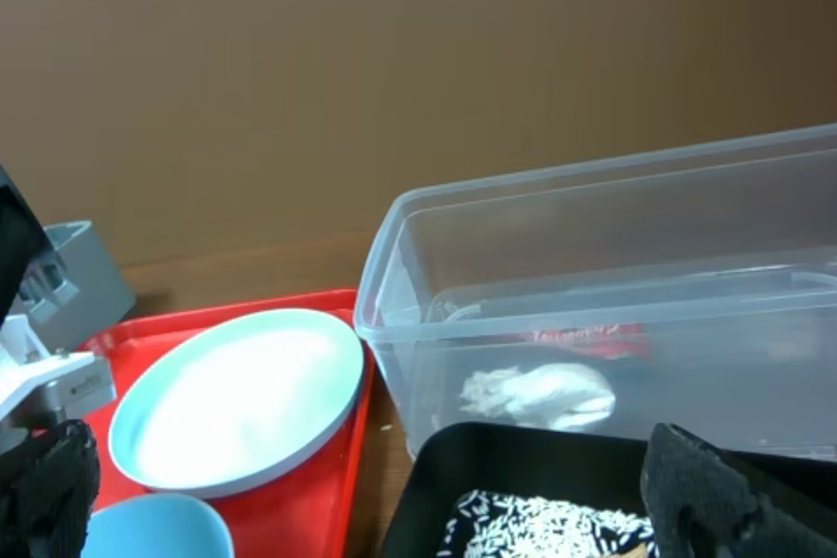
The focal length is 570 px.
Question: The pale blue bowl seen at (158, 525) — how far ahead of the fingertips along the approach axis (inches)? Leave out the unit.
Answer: 4.9

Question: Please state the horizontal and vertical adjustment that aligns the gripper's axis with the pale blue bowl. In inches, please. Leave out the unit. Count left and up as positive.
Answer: 4.2, -6.8

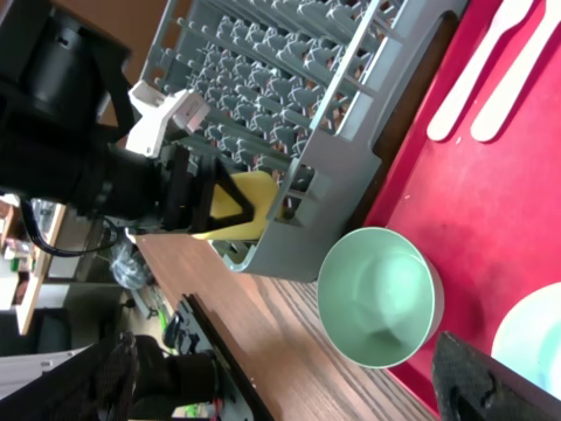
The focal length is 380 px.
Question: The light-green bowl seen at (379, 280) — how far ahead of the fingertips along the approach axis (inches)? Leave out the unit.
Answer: 9.3

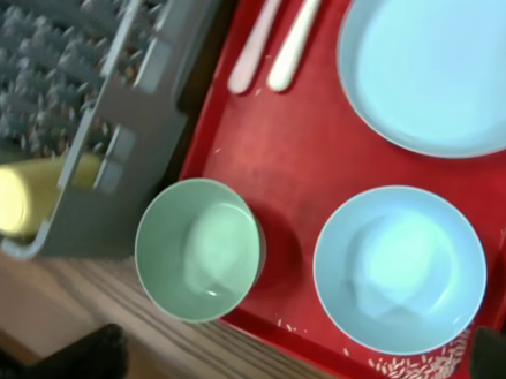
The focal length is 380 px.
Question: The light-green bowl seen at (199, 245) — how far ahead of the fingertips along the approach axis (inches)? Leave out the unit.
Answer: 9.4

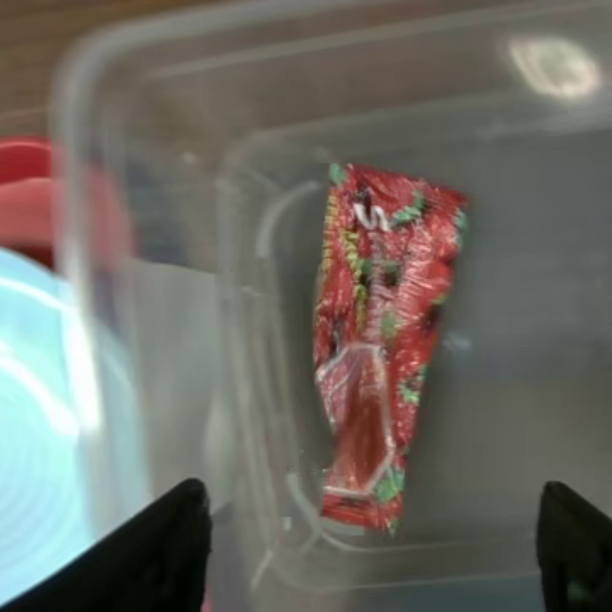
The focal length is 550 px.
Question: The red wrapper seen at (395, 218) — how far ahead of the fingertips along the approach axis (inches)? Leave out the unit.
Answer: 4.8

